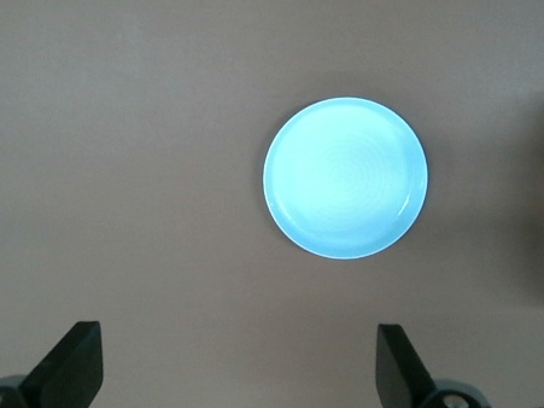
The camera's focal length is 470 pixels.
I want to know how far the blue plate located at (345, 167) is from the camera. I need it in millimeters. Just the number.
538
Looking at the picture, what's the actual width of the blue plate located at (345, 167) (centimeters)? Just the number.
18.4
